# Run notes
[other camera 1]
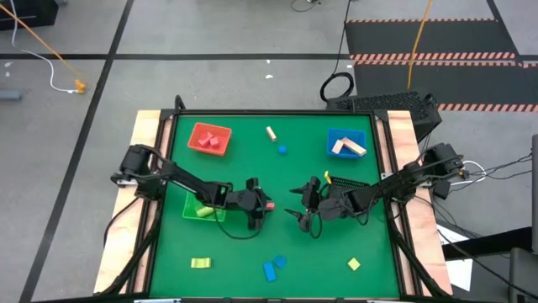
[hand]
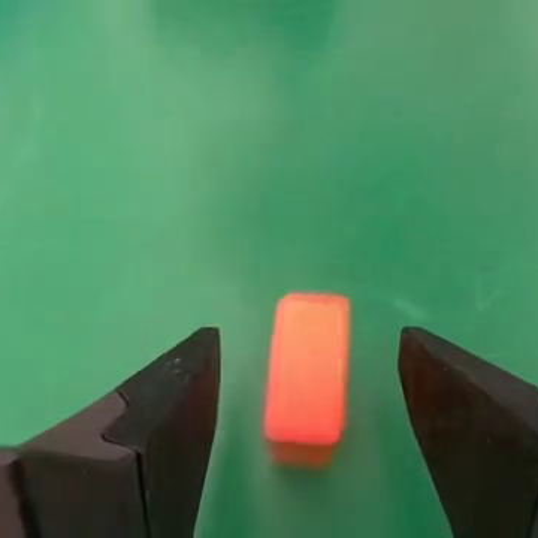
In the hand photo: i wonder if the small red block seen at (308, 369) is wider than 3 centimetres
No.
